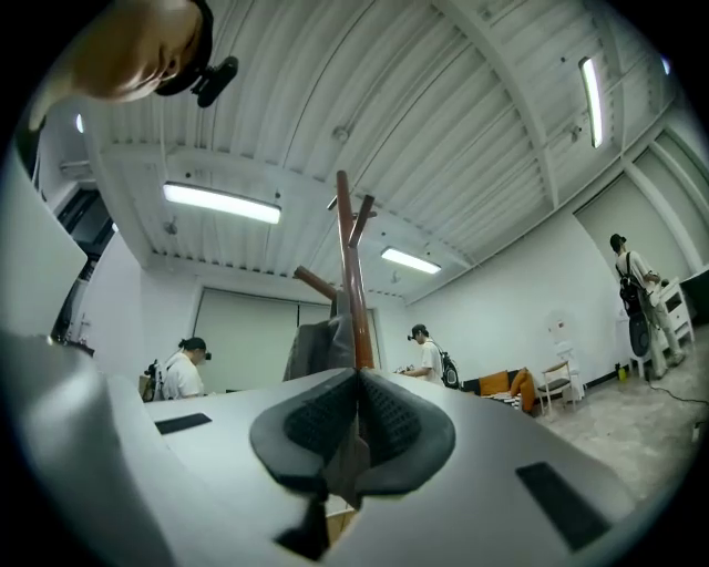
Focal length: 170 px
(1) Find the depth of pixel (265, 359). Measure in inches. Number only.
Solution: 117.5
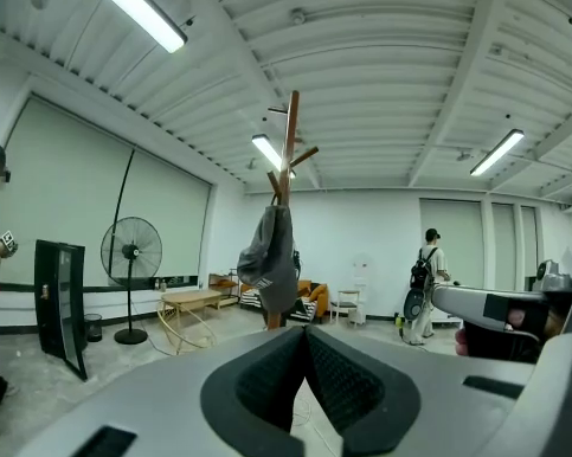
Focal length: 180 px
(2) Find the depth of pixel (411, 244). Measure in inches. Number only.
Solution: 143.7
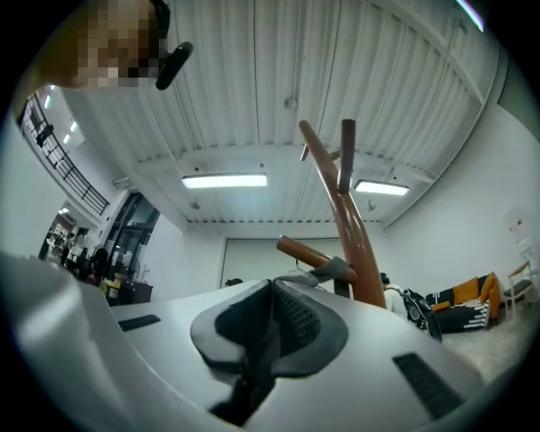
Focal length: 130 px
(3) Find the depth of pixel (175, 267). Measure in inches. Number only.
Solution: 125.9
